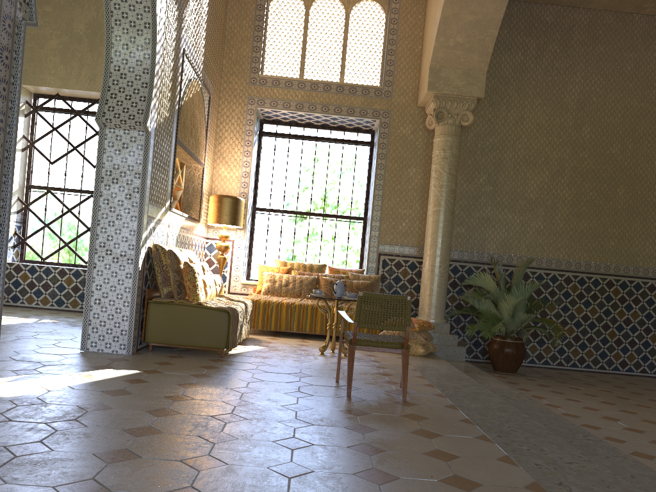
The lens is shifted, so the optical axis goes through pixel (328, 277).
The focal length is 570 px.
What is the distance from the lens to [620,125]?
13109mm

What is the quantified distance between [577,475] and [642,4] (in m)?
12.4

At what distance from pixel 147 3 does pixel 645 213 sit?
37.6 ft

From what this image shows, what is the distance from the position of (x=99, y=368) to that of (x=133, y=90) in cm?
379

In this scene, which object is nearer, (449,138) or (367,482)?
(367,482)

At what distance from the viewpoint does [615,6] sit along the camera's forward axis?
12.9 m

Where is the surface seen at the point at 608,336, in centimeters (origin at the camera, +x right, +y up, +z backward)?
(650, -135, -1315)

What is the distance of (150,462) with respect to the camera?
12.6ft

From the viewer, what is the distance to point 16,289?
12733mm

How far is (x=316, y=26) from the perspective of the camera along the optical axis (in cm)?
1316

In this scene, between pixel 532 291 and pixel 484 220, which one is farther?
pixel 484 220

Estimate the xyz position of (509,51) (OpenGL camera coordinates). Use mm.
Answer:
(4167, 5188, -13014)

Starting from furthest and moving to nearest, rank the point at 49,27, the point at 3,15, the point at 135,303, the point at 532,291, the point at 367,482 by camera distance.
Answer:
the point at 49,27 → the point at 532,291 → the point at 135,303 → the point at 3,15 → the point at 367,482

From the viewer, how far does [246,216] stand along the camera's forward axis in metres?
12.9

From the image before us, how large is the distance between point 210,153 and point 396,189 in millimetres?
4224

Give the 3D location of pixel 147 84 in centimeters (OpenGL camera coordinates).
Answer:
(-248, 265, -781)

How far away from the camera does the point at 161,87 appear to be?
8.25m

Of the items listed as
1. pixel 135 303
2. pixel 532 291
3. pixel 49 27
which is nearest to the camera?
pixel 135 303

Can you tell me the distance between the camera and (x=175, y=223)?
9.84 m

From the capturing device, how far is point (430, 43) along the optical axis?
11.9 meters

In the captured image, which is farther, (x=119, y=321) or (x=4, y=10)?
(x=119, y=321)

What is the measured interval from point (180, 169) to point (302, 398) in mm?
6366

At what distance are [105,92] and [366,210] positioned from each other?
738cm
